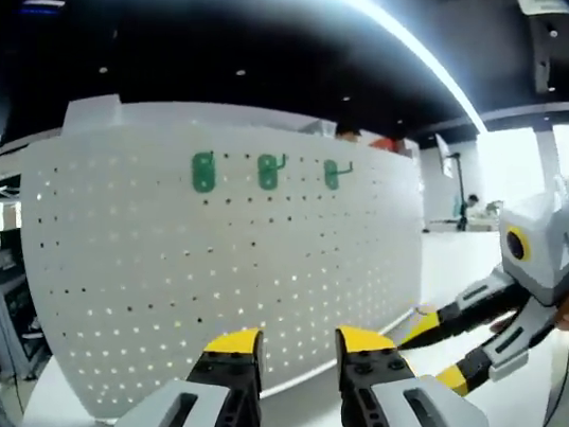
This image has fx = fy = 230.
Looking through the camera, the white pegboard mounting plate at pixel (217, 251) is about 236 millimeters away.
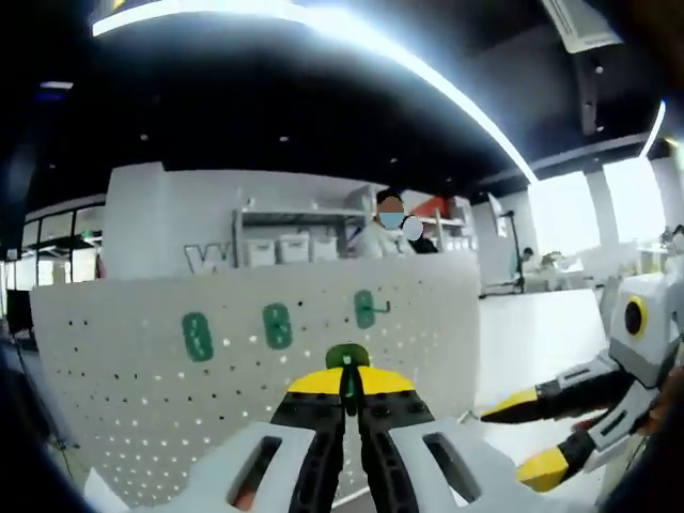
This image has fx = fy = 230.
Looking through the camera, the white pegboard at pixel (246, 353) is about 182 millimeters away.
